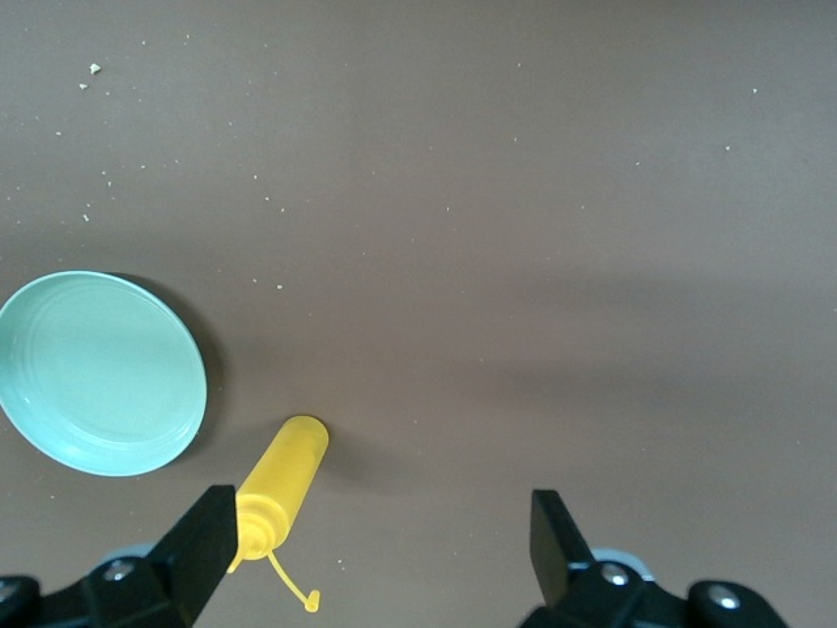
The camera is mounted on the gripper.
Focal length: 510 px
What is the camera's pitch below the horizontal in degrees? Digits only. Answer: 75
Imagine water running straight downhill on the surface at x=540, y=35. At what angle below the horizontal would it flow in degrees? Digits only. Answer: 0
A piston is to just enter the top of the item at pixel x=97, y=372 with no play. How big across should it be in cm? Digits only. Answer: 19
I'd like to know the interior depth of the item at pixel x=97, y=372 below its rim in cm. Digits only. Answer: 2
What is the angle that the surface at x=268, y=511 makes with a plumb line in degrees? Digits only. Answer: 16
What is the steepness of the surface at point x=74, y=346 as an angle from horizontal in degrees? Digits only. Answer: 3
